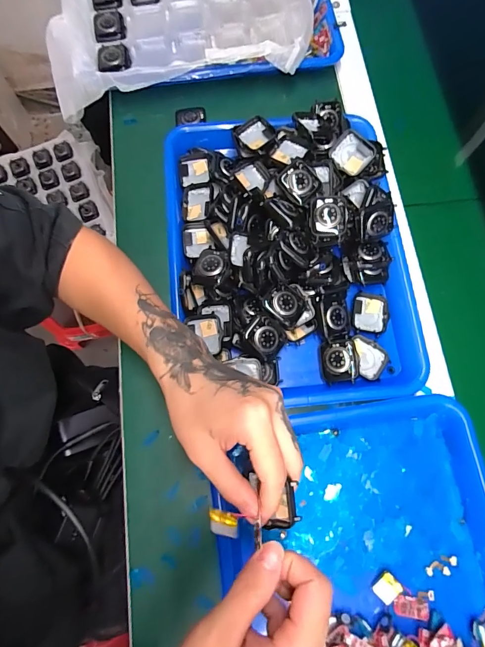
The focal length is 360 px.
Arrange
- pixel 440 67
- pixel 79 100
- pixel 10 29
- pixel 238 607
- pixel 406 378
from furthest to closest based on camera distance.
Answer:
pixel 10 29 > pixel 440 67 > pixel 79 100 > pixel 406 378 > pixel 238 607

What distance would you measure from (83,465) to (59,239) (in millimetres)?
275

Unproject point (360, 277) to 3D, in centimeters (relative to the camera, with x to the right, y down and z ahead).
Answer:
(12.7, -5.0, 39.1)

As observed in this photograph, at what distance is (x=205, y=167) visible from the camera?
1.391 feet

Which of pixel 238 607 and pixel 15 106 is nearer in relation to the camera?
pixel 238 607

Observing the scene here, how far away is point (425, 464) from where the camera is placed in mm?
353

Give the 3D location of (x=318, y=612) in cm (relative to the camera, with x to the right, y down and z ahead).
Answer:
(4.3, 16.2, 20.5)

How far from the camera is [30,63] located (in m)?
1.138

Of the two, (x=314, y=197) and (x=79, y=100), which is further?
(x=79, y=100)

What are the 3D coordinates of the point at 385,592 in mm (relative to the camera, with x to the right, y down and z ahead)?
(126, 237, 322)

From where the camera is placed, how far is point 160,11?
0.460m

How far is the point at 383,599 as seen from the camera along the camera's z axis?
1.055ft

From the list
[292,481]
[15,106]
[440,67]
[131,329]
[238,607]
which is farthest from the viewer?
[15,106]

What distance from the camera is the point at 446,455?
0.358 meters

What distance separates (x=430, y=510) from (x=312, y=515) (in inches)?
4.38

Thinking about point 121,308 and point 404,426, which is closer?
point 121,308

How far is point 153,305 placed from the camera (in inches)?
12.34

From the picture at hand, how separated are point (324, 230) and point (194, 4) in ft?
1.180

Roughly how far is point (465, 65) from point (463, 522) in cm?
78.8

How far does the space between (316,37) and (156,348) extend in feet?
1.496

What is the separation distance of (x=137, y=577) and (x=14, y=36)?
56.45 inches

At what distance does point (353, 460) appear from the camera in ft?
1.157

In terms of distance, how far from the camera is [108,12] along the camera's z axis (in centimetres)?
45.4
